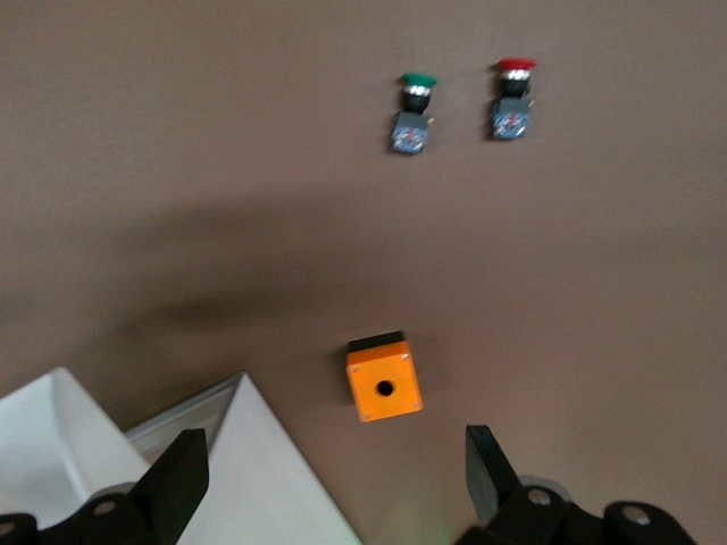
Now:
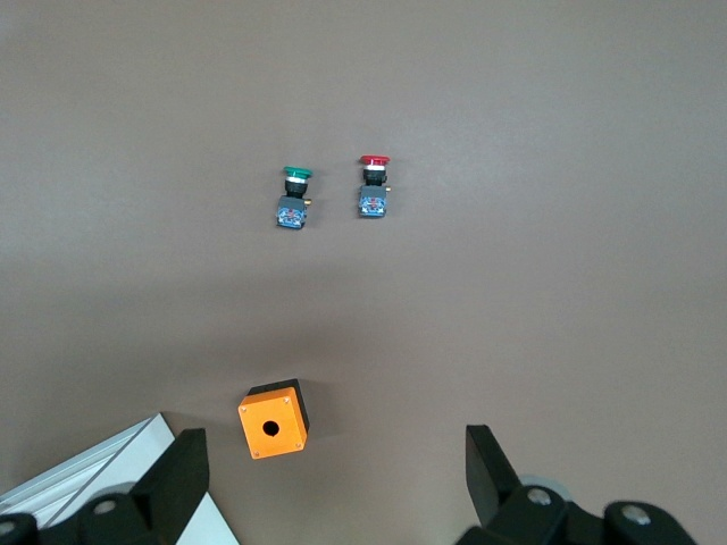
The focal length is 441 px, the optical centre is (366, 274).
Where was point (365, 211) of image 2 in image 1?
[501, 132]
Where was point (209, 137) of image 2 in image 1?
[306, 34]
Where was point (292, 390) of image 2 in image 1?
[404, 345]
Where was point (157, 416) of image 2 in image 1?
[243, 375]
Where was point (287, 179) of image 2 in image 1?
[408, 91]
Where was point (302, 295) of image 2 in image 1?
[416, 235]
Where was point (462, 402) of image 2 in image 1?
[588, 353]
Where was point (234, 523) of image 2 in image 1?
[327, 483]
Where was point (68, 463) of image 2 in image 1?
[146, 427]
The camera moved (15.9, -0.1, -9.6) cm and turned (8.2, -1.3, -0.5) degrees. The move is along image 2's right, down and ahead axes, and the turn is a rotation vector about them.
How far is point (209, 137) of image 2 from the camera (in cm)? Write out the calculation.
Match in image 1: (306, 34)
Lens distortion: small
Without the rotation = (306, 34) rotated by (-8.2, 1.3, 0.5) degrees = (321, 110)
Disparity in x = 321 - 209 = 112 px
Pixels from centre = 321 - 366 = -45 px
Depth = (focal length * move right - pixels from centre * move ahead) / disparity = (441 * 15.9 - (-45) * (-9.6)) / 112 = (7011.9 - 432) / 112 = 6579.9 / 112 = 58.7 cm
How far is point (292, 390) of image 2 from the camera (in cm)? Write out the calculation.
Match in image 1: (404, 345)
Lens distortion: small
Without the rotation = (404, 345) rotated by (-8.2, 1.3, 0.5) degrees = (415, 412)
Disparity in x = 415 - 292 = 123 px
Pixels from centre = 415 - 366 = 49 px
Depth = (focal length * move right - pixels from centre * move ahead) / disparity = (441 * 15.9 - 49 * (-9.6)) / 123 = (7011.9 - (-470.4)) / 123 = 7482.3 / 123 = 60.8 cm
